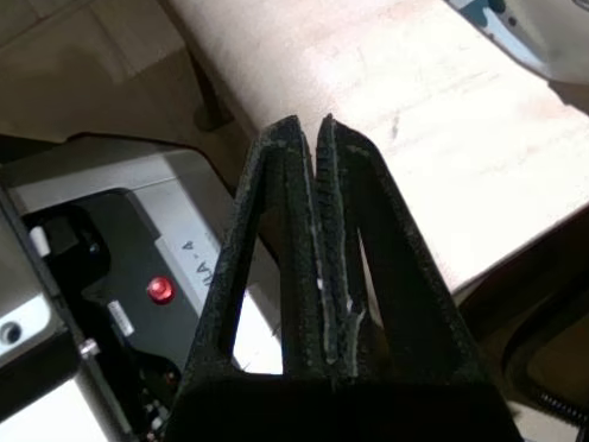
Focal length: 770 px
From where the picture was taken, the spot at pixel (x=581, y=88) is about 331 mm away.
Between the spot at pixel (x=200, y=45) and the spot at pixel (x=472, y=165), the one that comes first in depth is the spot at pixel (x=472, y=165).
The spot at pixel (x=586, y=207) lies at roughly 317 mm from the camera.
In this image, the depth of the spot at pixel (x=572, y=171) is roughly 320 mm.
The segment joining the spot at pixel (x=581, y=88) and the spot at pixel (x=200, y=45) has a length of 178 mm.
